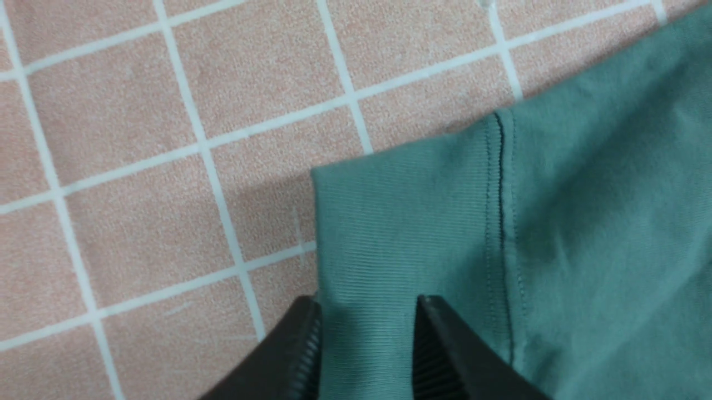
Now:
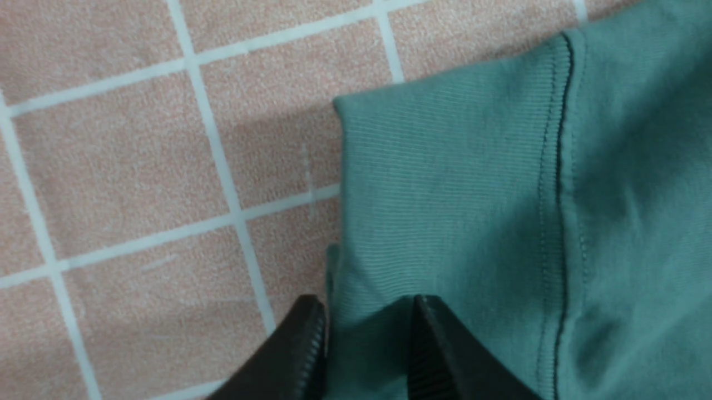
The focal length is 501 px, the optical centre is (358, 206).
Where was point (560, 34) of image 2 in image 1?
[493, 112]
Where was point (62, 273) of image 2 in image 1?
[101, 320]
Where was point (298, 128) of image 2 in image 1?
[289, 194]
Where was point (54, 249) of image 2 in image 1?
[95, 300]
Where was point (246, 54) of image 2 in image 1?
[246, 138]
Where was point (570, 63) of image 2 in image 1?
[502, 135]
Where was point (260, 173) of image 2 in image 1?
[259, 232]
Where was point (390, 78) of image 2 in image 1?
[361, 150]
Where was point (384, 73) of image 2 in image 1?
[356, 147]
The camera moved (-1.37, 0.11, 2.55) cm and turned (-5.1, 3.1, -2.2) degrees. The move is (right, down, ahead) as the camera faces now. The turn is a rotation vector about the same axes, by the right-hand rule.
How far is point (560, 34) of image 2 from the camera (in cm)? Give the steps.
Match in image 1: (493, 112)
Lens distortion: small
Without the rotation = (493, 112) rotated by (5.1, -3.1, 2.2) degrees = (471, 71)
Disparity in x = 471 − 560 = -89 px
Pixels from centre = 471 − 358 = 113 px
Depth = (focal length × move right − pixels from centre × move ahead) / disparity = (501 × (-1.37) − 113 × 2.55) / (-89) = (-686.37 − 288.15) / (-89) = -974.52 / (-89) = 10.9 cm
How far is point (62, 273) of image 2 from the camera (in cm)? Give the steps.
Match in image 1: (101, 320)
Lens distortion: small
Without the rotation = (101, 320) rotated by (5.1, -3.1, 2.2) degrees = (67, 266)
Disparity in y = 266 − 273 = -7 px, too small to triangulate
Estimated depth ≈ 11.9 cm
